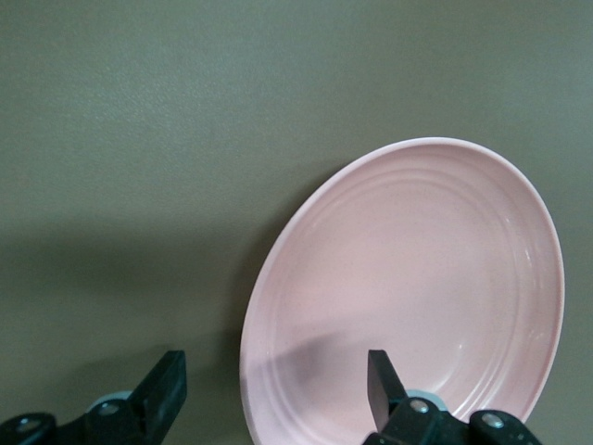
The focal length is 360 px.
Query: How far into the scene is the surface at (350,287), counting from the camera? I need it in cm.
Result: About 18.8 centimeters.
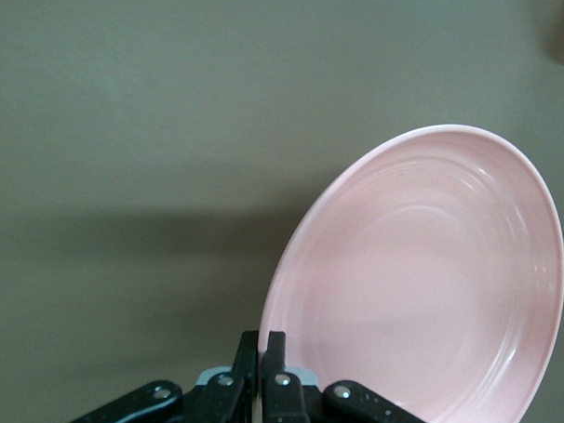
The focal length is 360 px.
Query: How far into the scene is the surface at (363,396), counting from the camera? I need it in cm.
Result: About 10.6 centimeters.
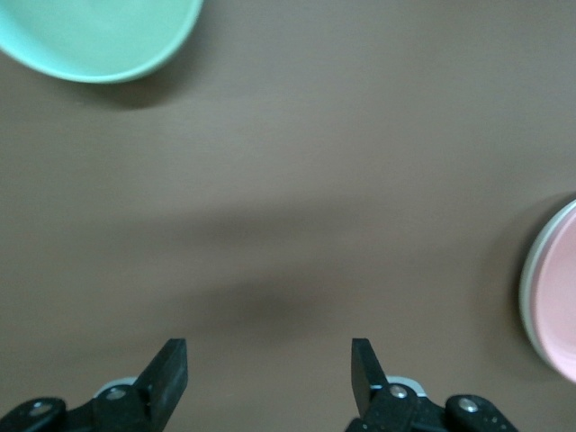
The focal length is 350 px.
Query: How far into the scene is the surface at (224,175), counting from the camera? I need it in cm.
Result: About 28.0 centimeters.
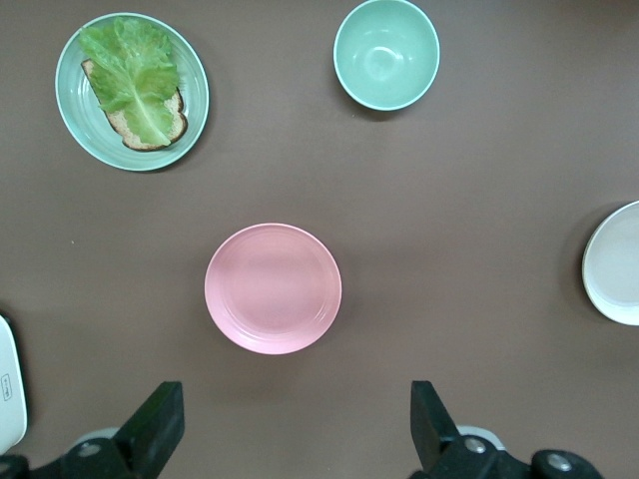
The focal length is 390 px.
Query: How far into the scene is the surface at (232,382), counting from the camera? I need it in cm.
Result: About 61.4 centimeters.
